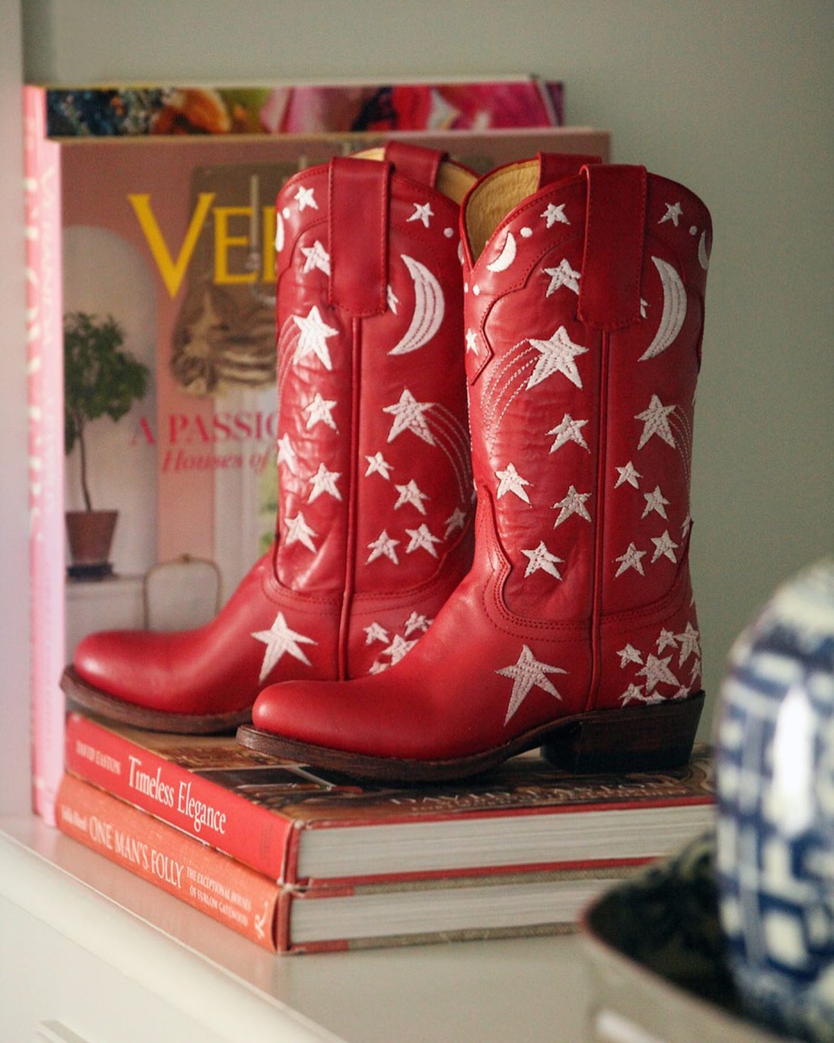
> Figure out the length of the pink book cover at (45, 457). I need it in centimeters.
34.6
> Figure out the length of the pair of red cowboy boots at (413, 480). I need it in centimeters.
25.6
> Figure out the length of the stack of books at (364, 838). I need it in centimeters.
23.2
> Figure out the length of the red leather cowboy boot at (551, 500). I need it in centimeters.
23.7
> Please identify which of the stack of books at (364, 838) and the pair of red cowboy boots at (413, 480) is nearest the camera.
stack of books
